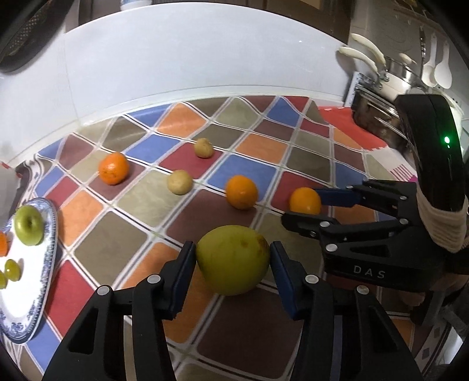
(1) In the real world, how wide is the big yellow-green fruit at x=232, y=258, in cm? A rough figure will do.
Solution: 5 centimetres
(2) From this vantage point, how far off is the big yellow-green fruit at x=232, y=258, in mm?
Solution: 99 millimetres
